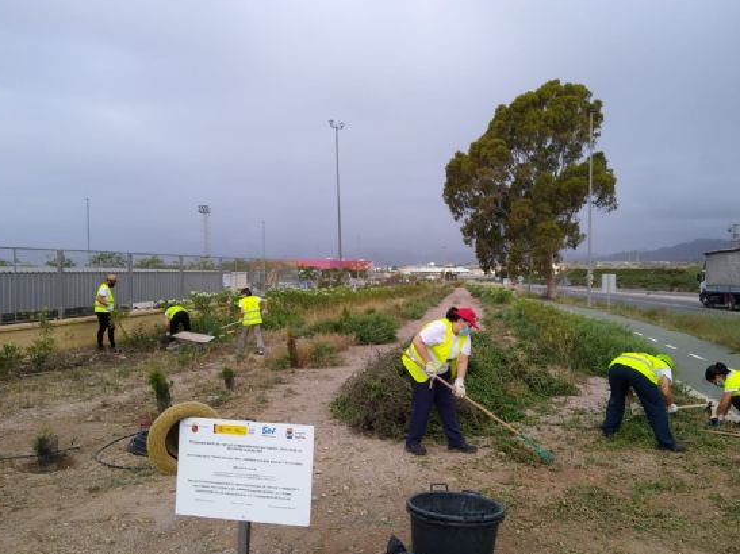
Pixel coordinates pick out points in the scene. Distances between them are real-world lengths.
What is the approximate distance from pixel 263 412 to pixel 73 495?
3105 mm

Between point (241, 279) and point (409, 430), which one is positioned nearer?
point (409, 430)

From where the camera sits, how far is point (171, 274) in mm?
19316

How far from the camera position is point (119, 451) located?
21.4 ft

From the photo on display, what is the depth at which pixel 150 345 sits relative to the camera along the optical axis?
14301 millimetres

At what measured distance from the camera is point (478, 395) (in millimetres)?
7952

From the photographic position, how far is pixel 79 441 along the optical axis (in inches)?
276

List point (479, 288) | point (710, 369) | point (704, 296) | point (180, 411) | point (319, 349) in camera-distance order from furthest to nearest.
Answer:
point (479, 288) → point (704, 296) → point (319, 349) → point (710, 369) → point (180, 411)

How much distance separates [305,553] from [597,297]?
44971 millimetres

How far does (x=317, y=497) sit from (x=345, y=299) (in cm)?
2083

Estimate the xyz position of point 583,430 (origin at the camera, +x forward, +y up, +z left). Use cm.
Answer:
(728, -183, -254)

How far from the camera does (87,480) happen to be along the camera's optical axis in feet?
18.6

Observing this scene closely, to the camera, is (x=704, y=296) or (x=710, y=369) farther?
(x=704, y=296)

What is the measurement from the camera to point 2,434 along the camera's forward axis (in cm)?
726

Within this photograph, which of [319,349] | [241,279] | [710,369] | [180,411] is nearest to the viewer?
[180,411]

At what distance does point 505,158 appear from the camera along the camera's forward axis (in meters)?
40.1

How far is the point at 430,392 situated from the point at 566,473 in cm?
149

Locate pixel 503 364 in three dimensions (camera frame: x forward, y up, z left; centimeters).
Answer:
(953, -135, -207)

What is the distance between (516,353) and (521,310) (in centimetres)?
1034

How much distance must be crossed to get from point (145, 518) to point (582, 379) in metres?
8.01

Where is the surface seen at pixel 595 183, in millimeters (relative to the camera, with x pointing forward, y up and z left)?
(38101, 5788, -13931)

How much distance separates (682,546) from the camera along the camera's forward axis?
4.21 metres

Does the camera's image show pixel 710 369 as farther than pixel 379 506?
Yes
